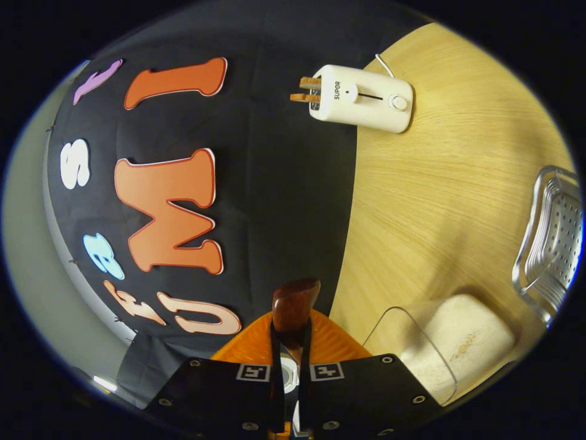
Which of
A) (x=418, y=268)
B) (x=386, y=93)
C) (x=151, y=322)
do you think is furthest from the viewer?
(x=151, y=322)

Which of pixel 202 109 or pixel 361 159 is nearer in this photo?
pixel 202 109

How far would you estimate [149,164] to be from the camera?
1.234ft

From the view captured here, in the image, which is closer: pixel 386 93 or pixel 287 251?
pixel 386 93

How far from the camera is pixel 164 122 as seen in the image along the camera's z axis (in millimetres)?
346

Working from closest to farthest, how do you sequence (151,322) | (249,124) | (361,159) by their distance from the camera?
(249,124), (361,159), (151,322)

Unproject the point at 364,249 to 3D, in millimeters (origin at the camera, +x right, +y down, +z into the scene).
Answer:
(193, 88, 503)

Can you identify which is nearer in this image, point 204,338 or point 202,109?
point 202,109

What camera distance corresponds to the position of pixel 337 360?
0.070m

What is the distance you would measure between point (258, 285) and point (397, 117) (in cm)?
59.8

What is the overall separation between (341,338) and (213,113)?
0.499 meters

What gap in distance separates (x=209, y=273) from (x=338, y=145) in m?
0.542

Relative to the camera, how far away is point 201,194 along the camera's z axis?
0.430 metres

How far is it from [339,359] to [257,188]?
43.5cm

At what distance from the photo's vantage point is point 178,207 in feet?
1.409

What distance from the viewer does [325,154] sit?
463 millimetres

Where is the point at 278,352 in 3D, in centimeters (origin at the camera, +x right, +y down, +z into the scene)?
(-0.7, 7.7, 7.9)

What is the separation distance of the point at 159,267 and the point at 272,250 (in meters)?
0.369

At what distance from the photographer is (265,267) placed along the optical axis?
0.549 metres

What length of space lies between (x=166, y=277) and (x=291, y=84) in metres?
0.726

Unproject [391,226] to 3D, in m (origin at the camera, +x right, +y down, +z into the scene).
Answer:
(0.211, 0.014, 0.382)

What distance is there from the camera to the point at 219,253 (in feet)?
1.629

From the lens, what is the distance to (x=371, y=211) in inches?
18.34
